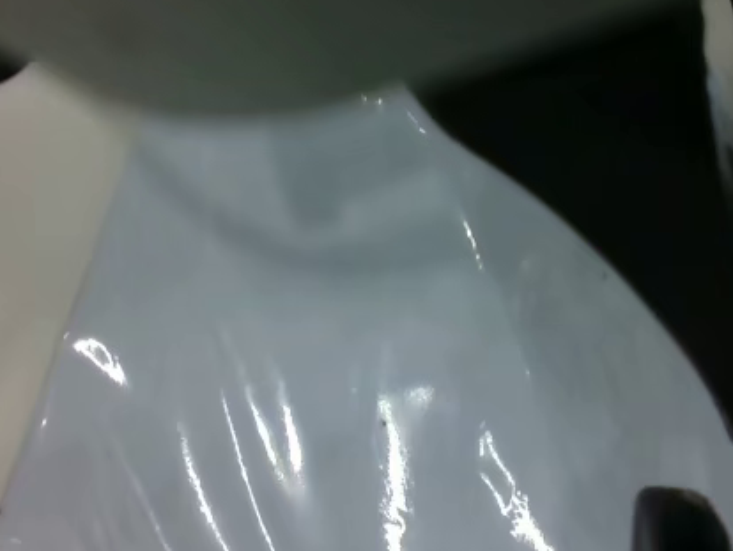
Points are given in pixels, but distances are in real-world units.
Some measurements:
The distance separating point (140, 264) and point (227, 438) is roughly 4.6 cm.
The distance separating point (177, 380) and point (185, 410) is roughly 0.7 cm.
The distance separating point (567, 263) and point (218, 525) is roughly 9.9 cm.
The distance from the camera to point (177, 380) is 25.3 cm.
